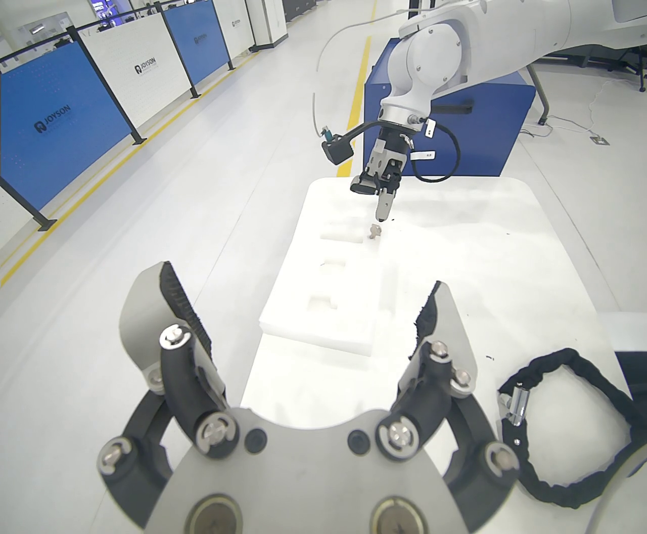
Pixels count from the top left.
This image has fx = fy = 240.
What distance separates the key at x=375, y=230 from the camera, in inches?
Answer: 20.8
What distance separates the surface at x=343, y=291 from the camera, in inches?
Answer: 17.9
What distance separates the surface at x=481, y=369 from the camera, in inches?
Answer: 14.5
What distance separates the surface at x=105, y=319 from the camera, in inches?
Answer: 51.6
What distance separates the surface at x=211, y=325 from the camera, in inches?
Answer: 46.8
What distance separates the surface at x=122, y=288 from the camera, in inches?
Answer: 56.4
